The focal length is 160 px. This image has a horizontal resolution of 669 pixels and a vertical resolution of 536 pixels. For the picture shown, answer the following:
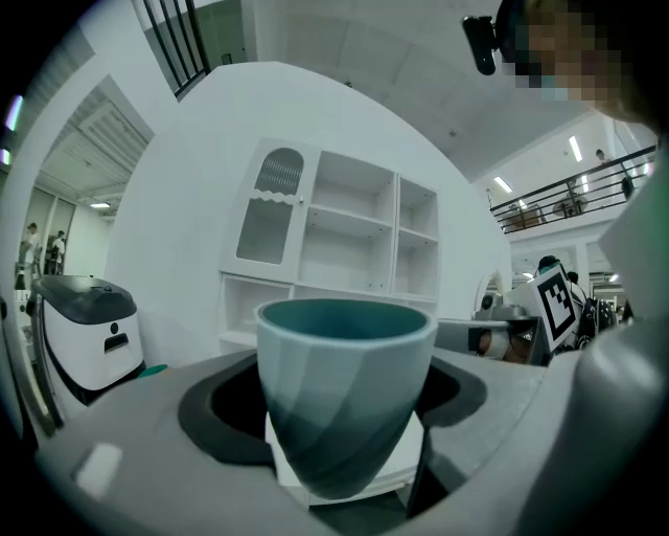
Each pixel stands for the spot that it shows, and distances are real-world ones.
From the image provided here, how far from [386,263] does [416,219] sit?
44.8 cm

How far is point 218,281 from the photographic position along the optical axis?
1.675 feet

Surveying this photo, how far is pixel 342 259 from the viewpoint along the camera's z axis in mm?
852

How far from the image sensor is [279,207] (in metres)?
0.572

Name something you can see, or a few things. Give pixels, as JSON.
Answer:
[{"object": "teal cup", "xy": [344, 394]}]

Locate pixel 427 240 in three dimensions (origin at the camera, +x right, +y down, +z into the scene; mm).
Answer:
(464, -145, 730)

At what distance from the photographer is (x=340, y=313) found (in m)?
0.105

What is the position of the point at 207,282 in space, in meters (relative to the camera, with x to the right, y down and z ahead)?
(-0.673, 0.071, 0.695)

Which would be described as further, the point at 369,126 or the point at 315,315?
the point at 369,126

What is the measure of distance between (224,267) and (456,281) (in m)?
1.431

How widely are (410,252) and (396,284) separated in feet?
0.705

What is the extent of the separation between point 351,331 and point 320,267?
28.62 inches

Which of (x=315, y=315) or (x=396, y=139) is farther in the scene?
(x=396, y=139)

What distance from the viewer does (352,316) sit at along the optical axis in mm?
105

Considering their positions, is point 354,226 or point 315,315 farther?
point 354,226

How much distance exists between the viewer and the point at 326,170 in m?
0.759

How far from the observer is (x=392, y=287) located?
652 mm

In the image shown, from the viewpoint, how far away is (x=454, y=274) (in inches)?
40.56
